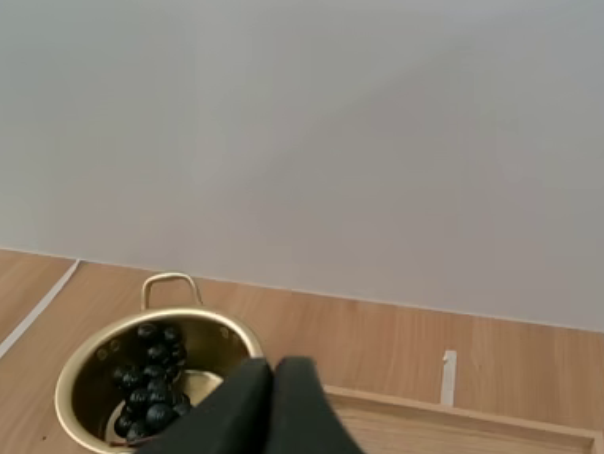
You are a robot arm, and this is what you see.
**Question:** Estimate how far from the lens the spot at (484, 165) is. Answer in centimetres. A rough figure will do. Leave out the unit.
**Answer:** 55

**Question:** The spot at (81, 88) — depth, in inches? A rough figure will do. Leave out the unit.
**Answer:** 25

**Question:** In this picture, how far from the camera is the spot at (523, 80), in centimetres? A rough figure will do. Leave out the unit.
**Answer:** 50

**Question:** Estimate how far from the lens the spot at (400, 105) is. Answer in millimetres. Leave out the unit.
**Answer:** 545

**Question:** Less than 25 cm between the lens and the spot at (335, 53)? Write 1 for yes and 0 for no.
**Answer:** 0

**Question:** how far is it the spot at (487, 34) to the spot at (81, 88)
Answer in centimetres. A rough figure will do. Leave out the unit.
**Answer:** 39

